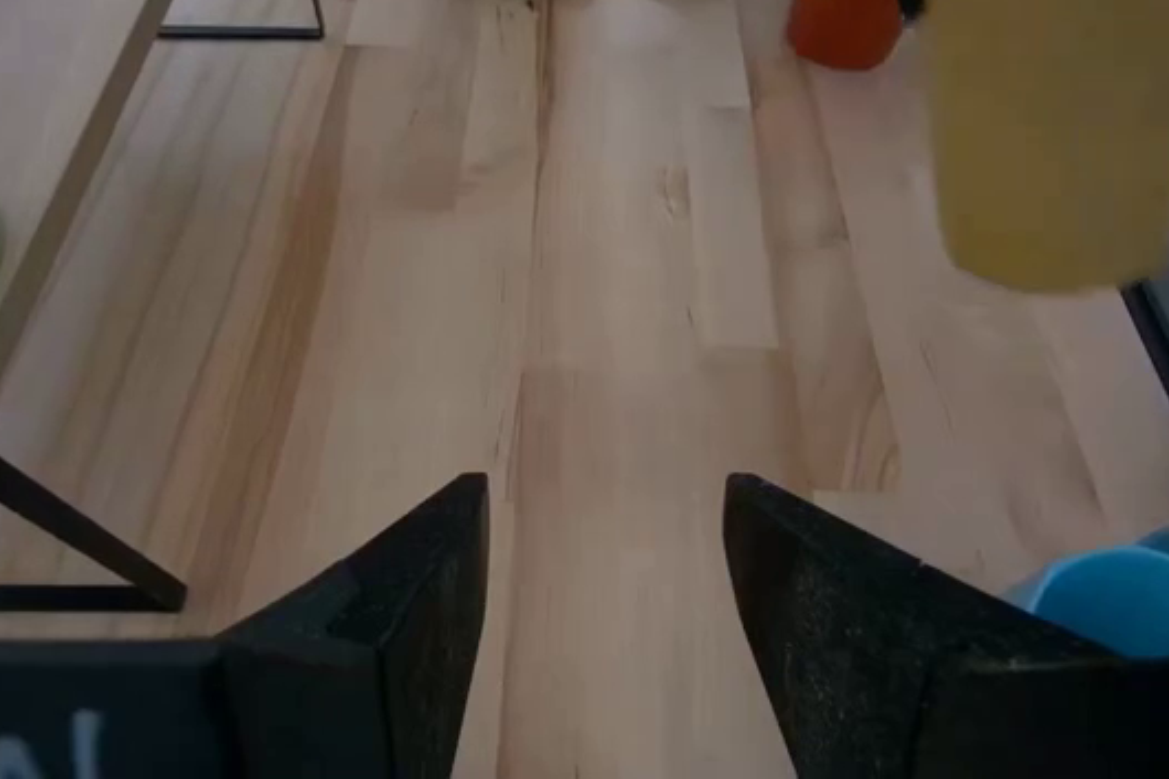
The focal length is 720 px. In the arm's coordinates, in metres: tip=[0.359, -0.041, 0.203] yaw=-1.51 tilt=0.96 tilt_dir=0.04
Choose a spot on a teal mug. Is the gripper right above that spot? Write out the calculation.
Teal mug: pixel (1145, 599)
Going straight down, the gripper lands at: (567, 740)
Error right in the picture: about 0.189 m
Error up in the picture: about 0.031 m
Picture right, in the arm's axes = (cos(yaw), sin(yaw)) = (cos(-1.51), sin(-1.51)) = (0.061, -0.998)
Picture up, in the arm's axes = (-sin(yaw), cos(yaw)) = (0.998, 0.061)
Move = error right * picture right + error up * picture up = 0.189 * (0.061, -0.998) + 0.031 * (0.998, 0.061) = (0.042, -0.187) m
Target = tip + move = (0.359, -0.041) + (0.042, -0.187) = (0.401, -0.228) m
Length of the move = sqrt(0.042^2 + (-0.187)^2) = 0.192 m
Lined up (within 0.02 m)? 0.192 >= 0.02, so no
